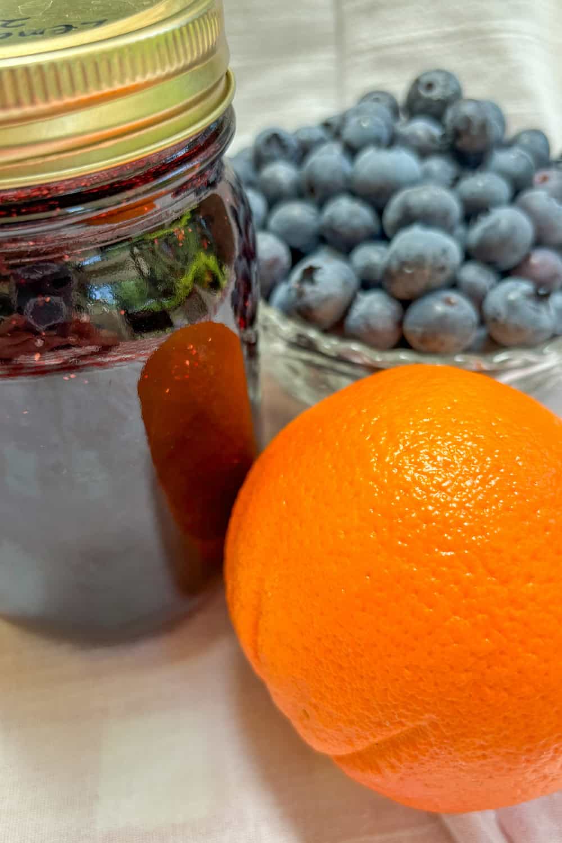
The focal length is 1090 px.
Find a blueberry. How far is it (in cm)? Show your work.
Location: (420, 261)
Endpoints: (384, 286), (452, 239)
Apparent size = √((452 - 384)² + (286 - 239)²) = 83 px
Physical size ≈ 1.6 cm
Distance = focal length · physical size / apparent size = 1090 · 1.6 / 83 = 21.0 cm
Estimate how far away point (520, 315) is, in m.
0.216
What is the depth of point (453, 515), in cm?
16.0
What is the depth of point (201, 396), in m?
0.182
